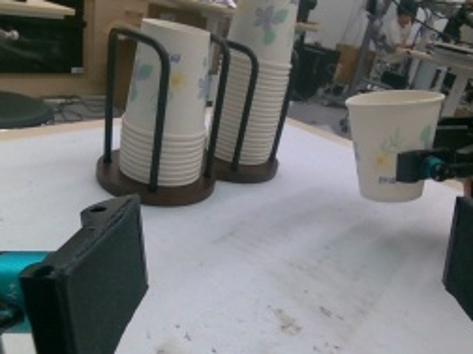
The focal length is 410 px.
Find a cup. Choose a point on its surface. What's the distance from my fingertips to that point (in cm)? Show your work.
Where the fingertips would meet: at (293, 242), depth ≈ 11.4 cm
Cup: at (393, 117), depth ≈ 30.3 cm
Ahead = object depth − fingertip depth = 30.3 − 11.4 = 18.9 cm
Right of the fingertips ≈ 9.0 cm
Down from the fingertips ≈ -8.1 cm
Distance = √(ahead² + right² + down²) = √(18.9² + 9.0² + (-8.1)²) = 22.4 cm
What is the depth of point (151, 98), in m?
0.312
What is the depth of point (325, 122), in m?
3.446
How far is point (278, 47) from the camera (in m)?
0.386
